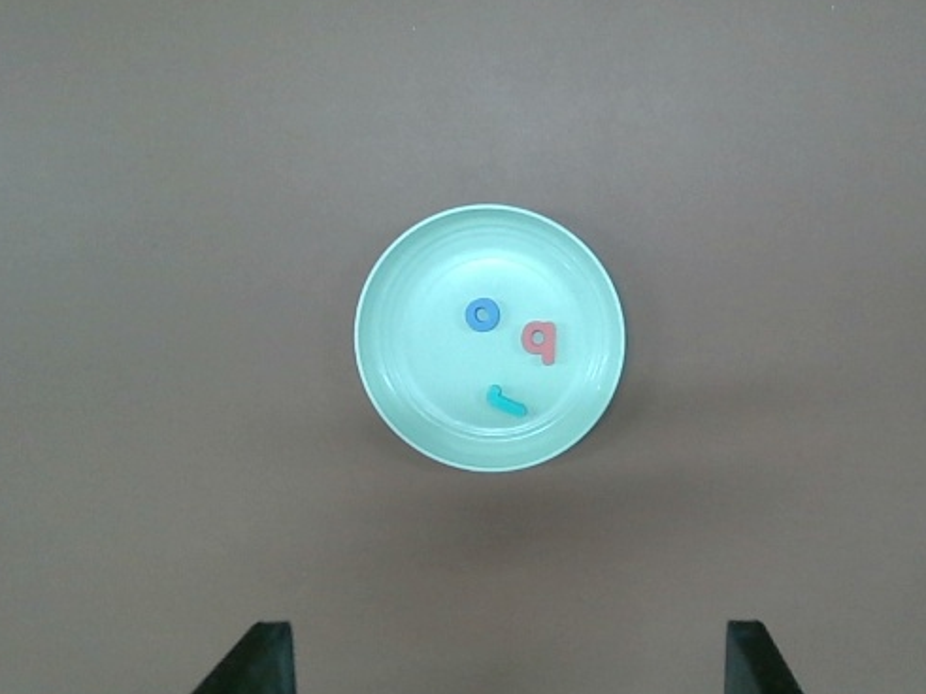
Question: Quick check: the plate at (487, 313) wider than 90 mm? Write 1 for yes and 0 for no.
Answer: 1

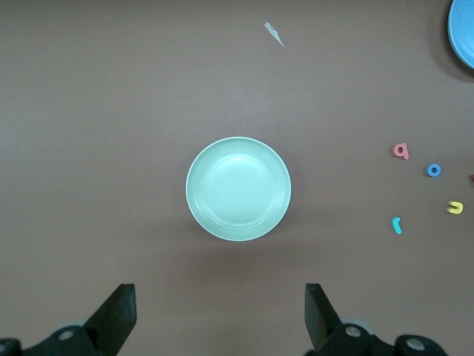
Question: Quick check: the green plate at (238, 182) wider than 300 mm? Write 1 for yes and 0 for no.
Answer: 0

